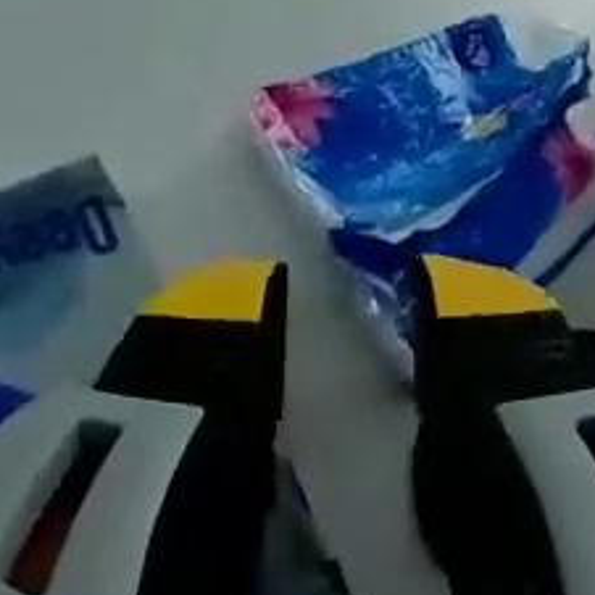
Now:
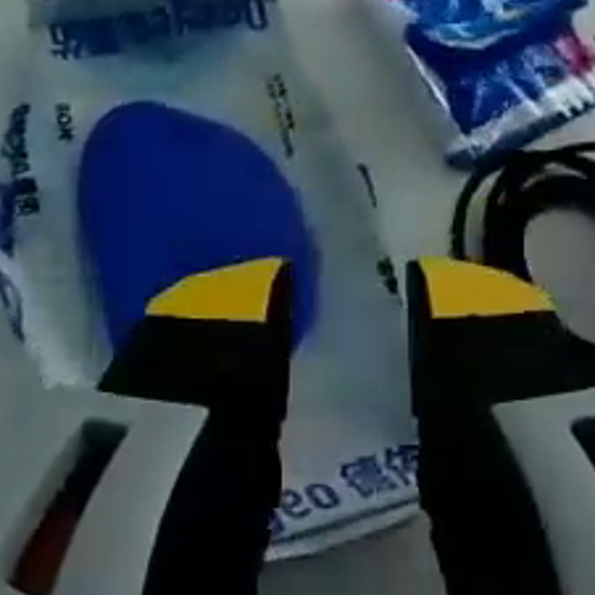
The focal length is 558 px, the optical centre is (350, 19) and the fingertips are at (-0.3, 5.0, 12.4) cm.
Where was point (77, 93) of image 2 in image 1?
out of view
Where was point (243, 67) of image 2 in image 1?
[91, 312]
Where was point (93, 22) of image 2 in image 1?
out of view
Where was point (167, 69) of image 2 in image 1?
out of view
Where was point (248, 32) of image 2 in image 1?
[91, 258]
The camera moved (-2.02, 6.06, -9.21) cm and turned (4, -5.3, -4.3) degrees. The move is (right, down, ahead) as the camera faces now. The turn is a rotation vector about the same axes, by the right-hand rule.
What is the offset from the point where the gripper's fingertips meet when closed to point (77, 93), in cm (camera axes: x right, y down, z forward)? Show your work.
Same point in image 1: out of view, so can't triangulate
Depth by eye ≈ 18.5 cm
Right of the camera ≈ -10.0 cm
Down from the camera ≈ 2.7 cm
Offset = (right, down, depth) - fingertips = (-10.0, 2.7, 18.5) - (-0.3, 5.0, 12.4) = (-9.7, -2.3, 6.1) cm
Between the fingers? no
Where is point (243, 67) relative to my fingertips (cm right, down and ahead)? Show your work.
Same point in image 1: (91, 312)
Lens distortion: too large to triangulate
Depth by eye ≈ 21.1 cm
Right of the camera = (x - centre x) × depth / focal length = (243 - 350) × 21.1 / 558 = -4.0 cm
Down from the camera = (y - centre y) × depth / focal length = (67 - 19) × 21.1 / 558 = 1.8 cm
Offset = (right, down, depth) - fingertips = (-4.0, 1.8, 21.1) - (-0.3, 5.0, 12.4) = (-3.7, -3.2, 8.7) cm
Between the fingers? no
